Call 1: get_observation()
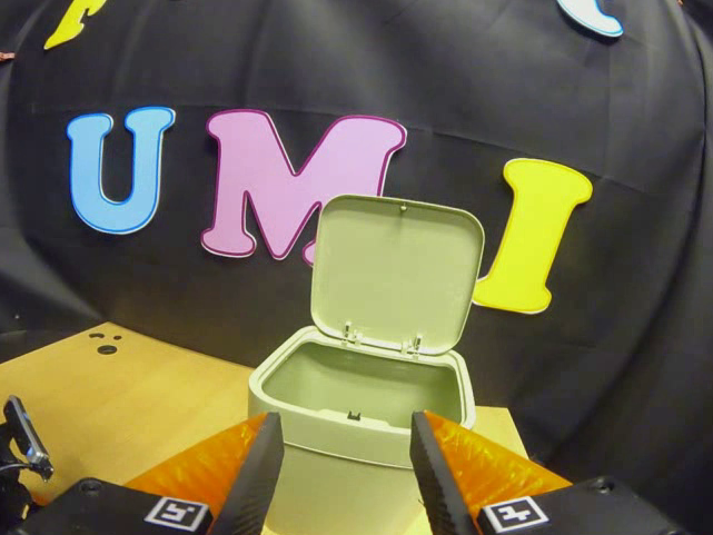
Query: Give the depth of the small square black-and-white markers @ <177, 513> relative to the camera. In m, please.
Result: ~0.059 meters
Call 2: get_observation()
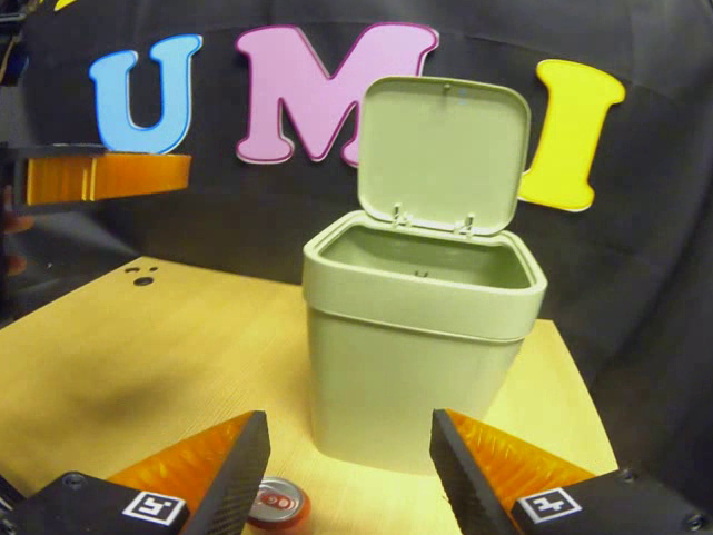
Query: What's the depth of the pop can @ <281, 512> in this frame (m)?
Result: ~0.198 meters
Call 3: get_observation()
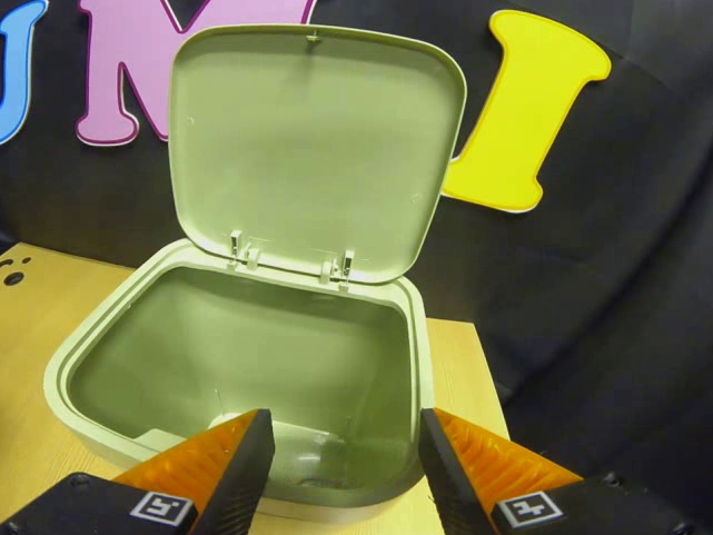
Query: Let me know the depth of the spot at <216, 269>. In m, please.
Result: ~0.267 meters
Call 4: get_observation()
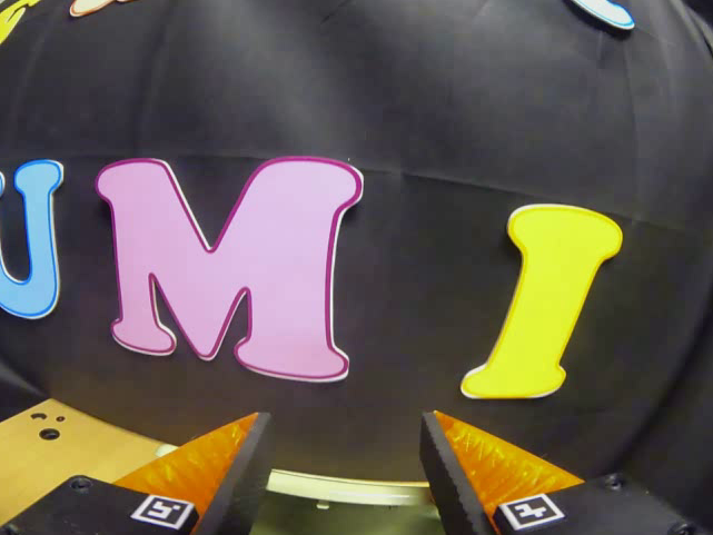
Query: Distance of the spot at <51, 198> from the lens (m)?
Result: ~0.359 meters
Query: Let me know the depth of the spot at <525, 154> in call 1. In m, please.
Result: ~0.487 meters
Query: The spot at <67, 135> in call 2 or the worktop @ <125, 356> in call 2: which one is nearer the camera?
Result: The worktop @ <125, 356> in call 2
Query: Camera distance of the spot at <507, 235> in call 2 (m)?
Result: ~0.385 meters
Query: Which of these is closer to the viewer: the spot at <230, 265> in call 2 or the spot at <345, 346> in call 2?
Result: The spot at <345, 346> in call 2
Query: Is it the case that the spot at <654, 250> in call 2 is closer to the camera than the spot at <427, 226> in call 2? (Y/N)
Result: N
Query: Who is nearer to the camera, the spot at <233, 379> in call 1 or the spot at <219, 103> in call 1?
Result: The spot at <219, 103> in call 1
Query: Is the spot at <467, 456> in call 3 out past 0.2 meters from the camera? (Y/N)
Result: N
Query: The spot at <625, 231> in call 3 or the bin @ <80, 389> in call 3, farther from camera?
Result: The spot at <625, 231> in call 3
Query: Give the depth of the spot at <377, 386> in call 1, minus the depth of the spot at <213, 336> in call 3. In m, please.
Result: 0.131 meters
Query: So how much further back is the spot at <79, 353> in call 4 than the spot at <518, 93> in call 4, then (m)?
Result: ~0.135 meters
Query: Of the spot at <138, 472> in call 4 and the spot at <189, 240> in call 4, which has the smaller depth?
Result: The spot at <138, 472> in call 4
